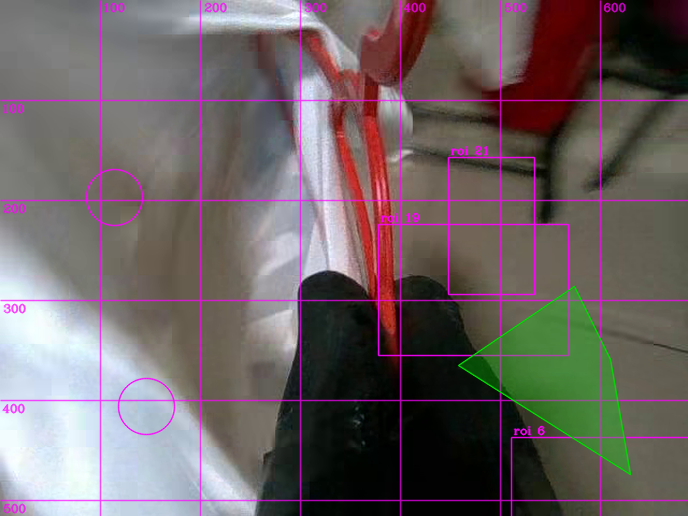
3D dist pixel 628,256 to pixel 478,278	12 in
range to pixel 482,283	34 in
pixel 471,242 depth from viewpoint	35 in
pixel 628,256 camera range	34 in
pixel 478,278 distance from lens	34 in
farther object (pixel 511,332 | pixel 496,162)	pixel 496,162
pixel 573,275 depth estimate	34 in
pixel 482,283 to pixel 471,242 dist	4 in
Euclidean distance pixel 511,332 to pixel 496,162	15 in
